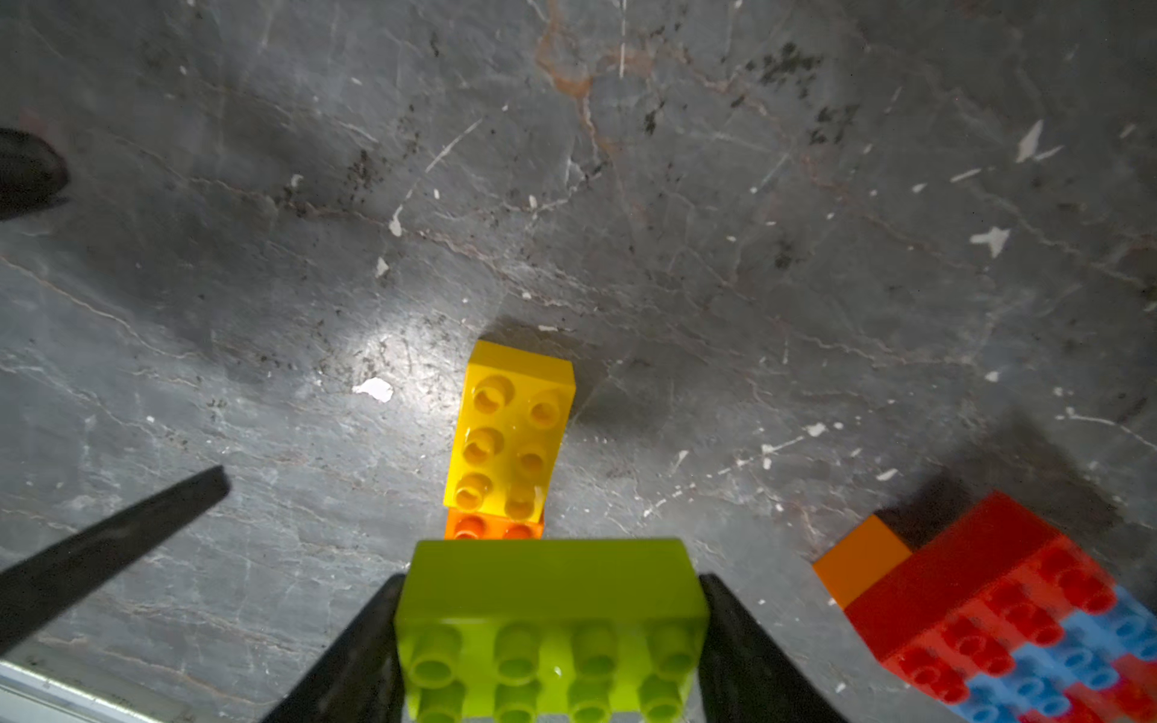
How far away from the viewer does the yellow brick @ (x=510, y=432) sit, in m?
Roughly 0.121 m from the viewpoint.
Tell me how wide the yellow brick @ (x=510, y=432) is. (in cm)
Close to 3.1 cm.
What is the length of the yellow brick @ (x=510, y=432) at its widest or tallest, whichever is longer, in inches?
I'd say 2.0 in.
